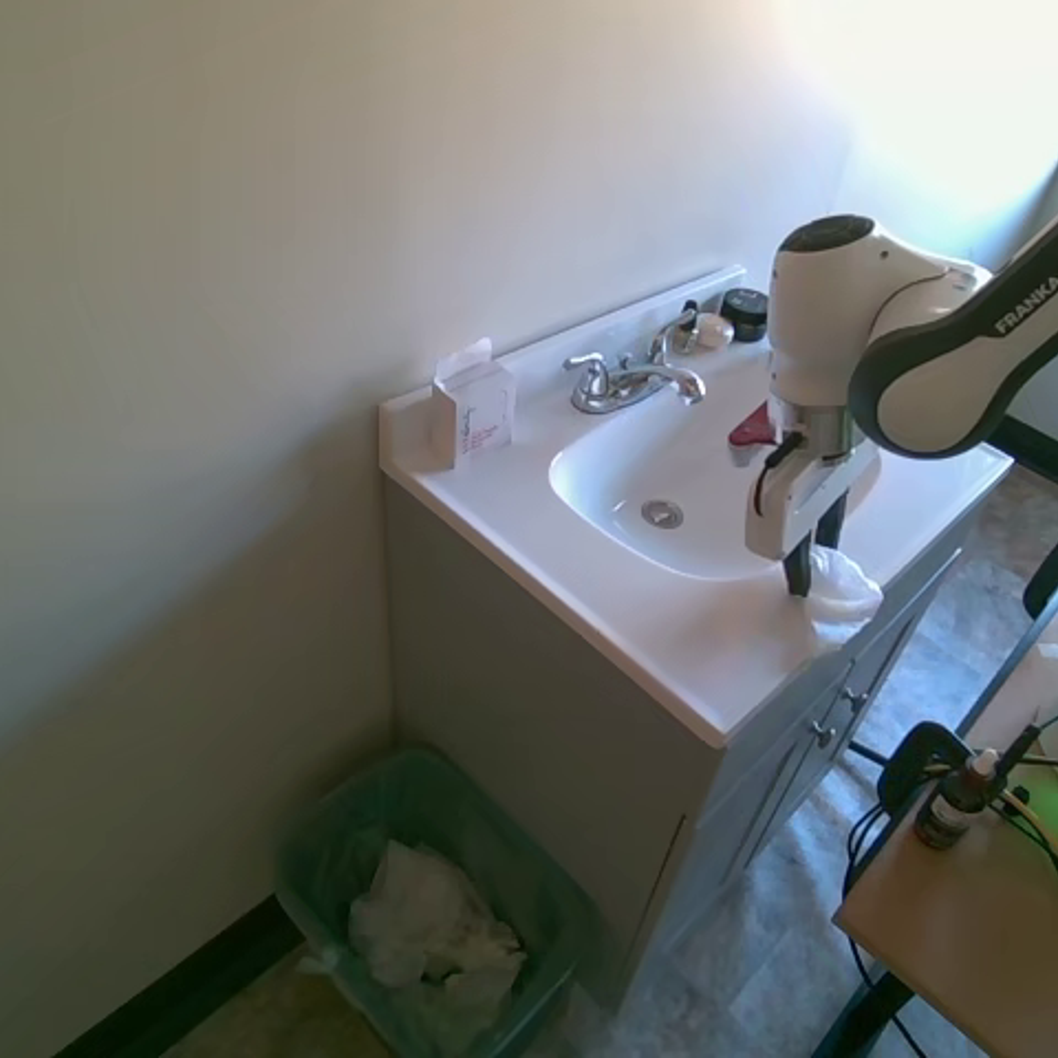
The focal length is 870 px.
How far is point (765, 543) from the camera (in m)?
0.73
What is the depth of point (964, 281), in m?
0.62
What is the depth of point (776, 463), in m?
0.70
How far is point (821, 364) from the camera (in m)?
0.67
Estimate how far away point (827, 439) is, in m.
0.71
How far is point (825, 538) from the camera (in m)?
0.85
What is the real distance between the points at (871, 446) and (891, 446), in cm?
22.3
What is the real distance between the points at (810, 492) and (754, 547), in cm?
6.8
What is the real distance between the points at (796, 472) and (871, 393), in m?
0.13
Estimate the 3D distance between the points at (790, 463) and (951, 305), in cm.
18.0
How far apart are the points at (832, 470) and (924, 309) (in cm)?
19.7
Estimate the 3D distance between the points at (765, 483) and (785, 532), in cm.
5.1
